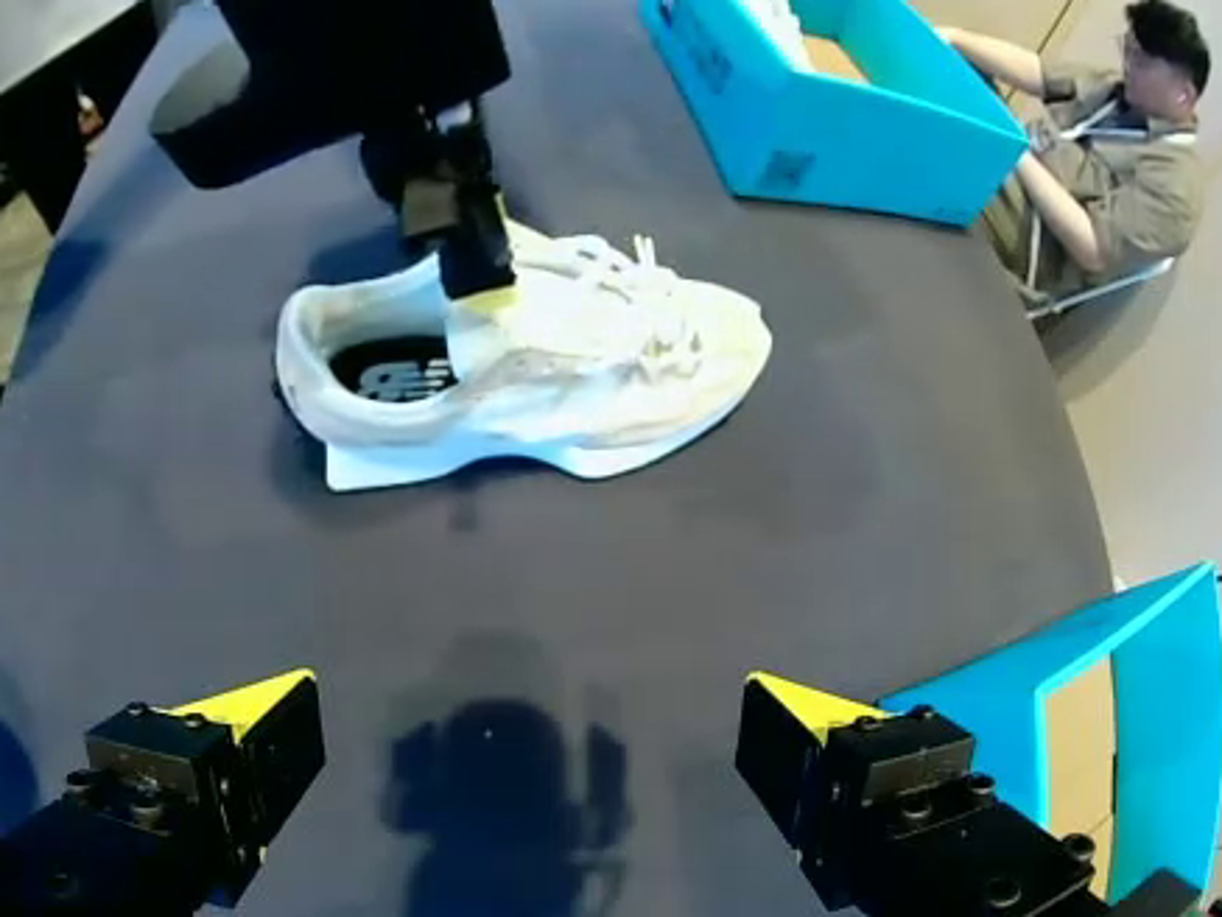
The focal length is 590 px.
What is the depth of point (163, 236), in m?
0.409
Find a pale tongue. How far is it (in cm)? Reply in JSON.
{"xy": [557, 314], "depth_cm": 28.5}
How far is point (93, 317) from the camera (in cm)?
38.0
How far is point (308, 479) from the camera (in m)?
0.345
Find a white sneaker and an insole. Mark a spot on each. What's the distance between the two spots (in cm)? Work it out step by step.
White sneaker: at (608, 362), depth ≈ 28.3 cm
Insole: at (401, 367), depth ≈ 32.6 cm
Offset across the image ≈ 11.1 cm
Depth offset = 32.6 − 28.3 = 4.3 cm
Straight-line distance = √(offset across the image² + depth offset²) = √(11.1² + 4.3²) = 11.9 cm
